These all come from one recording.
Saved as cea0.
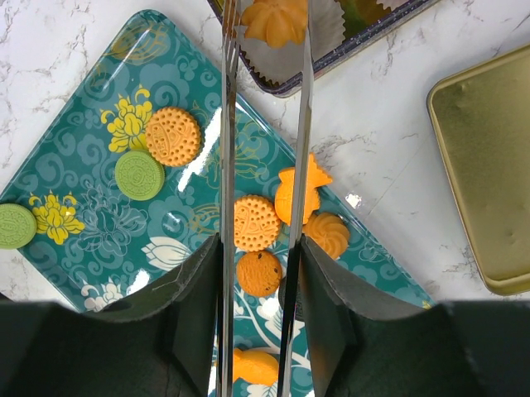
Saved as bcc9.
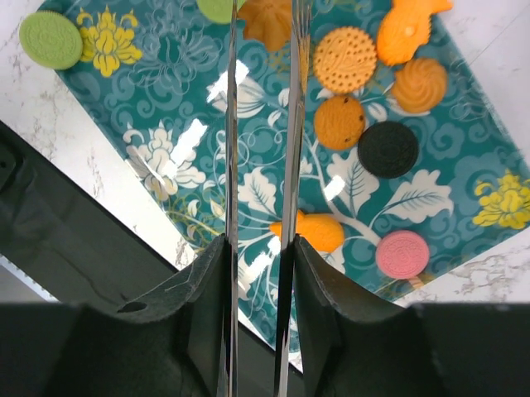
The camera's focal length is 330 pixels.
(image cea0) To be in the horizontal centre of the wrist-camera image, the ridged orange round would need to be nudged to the right.
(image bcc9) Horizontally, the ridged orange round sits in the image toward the right.
